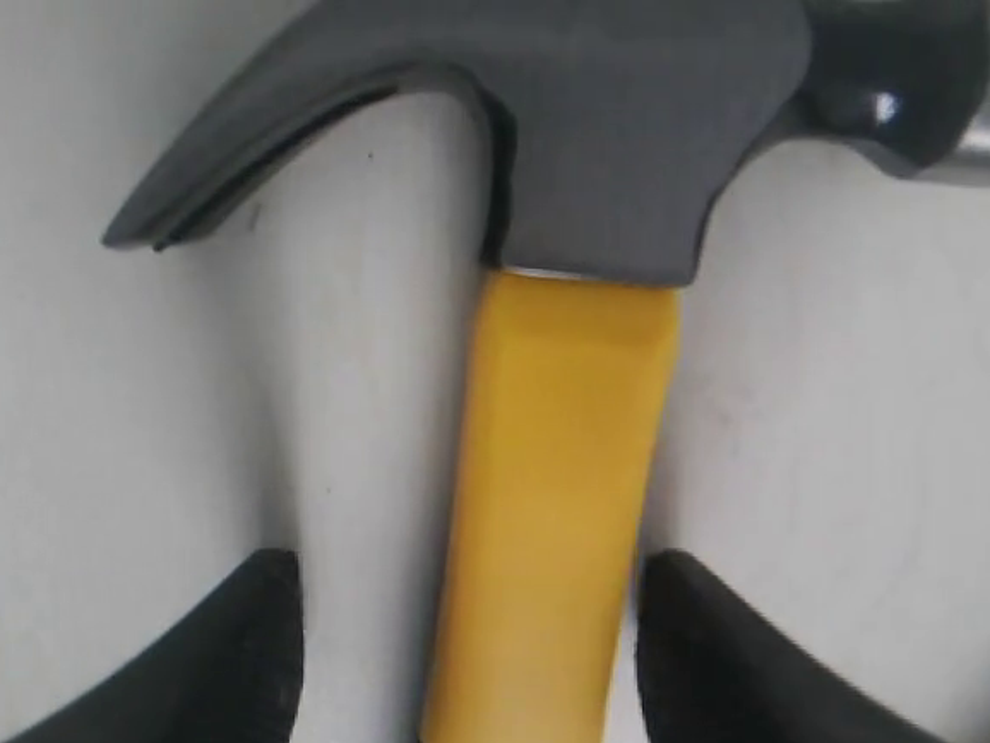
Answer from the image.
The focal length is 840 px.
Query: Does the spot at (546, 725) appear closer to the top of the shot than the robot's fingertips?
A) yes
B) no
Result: B)
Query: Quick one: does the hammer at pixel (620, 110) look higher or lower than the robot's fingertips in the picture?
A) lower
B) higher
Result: B)
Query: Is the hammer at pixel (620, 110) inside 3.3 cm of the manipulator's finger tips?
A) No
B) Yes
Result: A)
